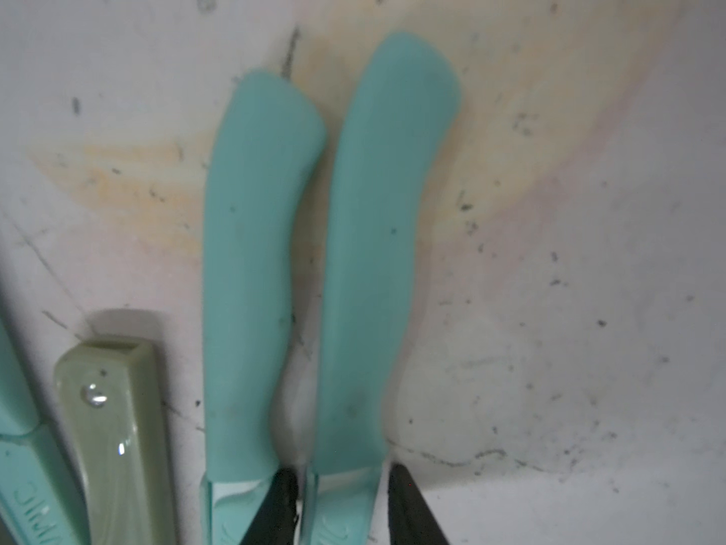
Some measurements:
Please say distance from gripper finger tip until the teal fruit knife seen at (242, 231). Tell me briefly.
The teal fruit knife seen at (242, 231) is located 7.2 centimetres from the end effector's fingertips.
